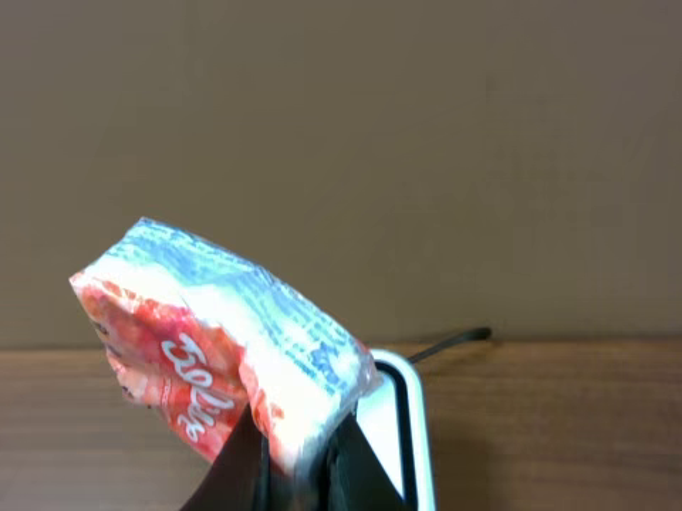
Operator: Estimate the distance between the camera and the spot at 446,171.
Robot: The spot at 446,171 sits about 28.4 cm away.
Operator: What's the distance to the spot at 549,119 from the camera position?
Robot: It's roughly 26.4 cm from the lens.
Operator: I need to know: is the spot at 478,118 over 20 cm from the camera? Yes or no?
Robot: Yes.
Operator: How far does the spot at 83,435 lie from the point of view of this shot?
Robot: Roughly 33.4 cm from the viewpoint.
Operator: From this vantage point, how far off is the spot at 286,158?
Robot: It's roughly 28.2 cm from the lens.
Operator: Find the distance between the spot at 296,102 and the camera.
Robot: Looks like 26.1 cm.
Operator: How far into the scene is the spot at 172,195, counting from the camera?
Robot: Estimated at 30.0 cm.
